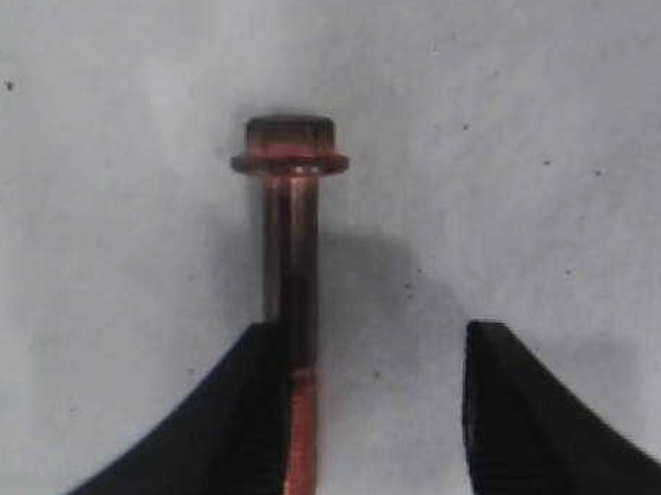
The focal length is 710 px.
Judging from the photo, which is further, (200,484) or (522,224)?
(522,224)

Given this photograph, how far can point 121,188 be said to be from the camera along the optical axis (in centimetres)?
13.5

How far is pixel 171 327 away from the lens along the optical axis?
0.140 m

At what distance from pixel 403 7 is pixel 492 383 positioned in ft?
0.232

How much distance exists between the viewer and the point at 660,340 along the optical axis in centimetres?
13.7

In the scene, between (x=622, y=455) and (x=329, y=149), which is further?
(x=329, y=149)

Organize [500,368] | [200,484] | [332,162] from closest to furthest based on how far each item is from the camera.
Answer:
[200,484] < [500,368] < [332,162]

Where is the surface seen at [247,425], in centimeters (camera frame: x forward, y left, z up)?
(9.0, 1.0, -2.2)

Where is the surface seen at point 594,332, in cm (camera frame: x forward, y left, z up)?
(13.7, -5.1, -1.6)

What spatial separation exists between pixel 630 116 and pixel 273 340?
79 millimetres

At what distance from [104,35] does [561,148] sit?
8.8 cm

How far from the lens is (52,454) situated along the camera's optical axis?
0.144m

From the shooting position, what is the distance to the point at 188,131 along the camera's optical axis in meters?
0.133

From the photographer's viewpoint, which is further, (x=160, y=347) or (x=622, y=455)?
(x=160, y=347)

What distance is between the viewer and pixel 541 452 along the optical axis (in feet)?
0.261

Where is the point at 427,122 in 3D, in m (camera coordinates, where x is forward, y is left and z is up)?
(0.132, -0.018, 0.024)

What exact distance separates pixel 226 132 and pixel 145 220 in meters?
0.022

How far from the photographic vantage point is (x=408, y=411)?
0.141 meters

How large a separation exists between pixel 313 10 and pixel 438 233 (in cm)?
4.8

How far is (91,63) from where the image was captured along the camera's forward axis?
132 mm

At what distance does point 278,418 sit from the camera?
0.108 meters

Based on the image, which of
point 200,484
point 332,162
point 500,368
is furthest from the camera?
point 332,162
